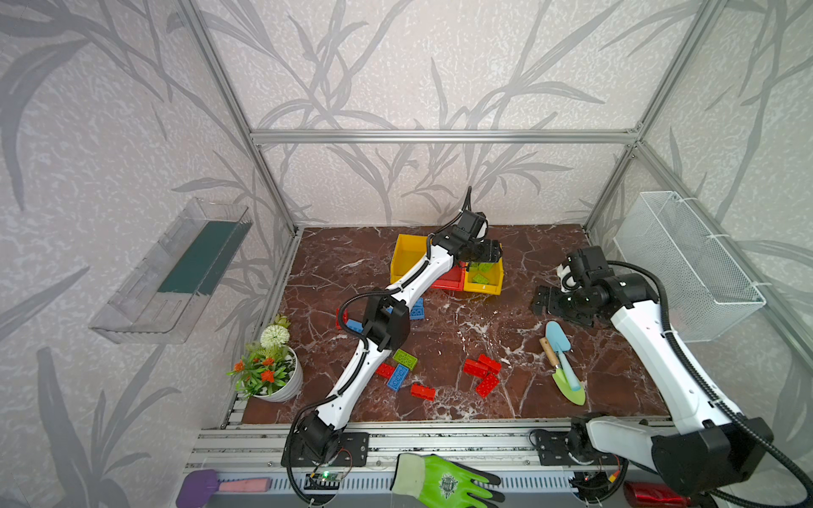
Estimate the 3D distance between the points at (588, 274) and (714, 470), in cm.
30.7
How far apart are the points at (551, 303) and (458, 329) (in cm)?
34.6
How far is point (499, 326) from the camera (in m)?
0.963
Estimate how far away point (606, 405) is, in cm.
82.0
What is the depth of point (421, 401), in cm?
82.2
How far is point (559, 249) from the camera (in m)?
1.167
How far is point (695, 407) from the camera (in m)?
0.401
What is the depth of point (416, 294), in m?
0.671
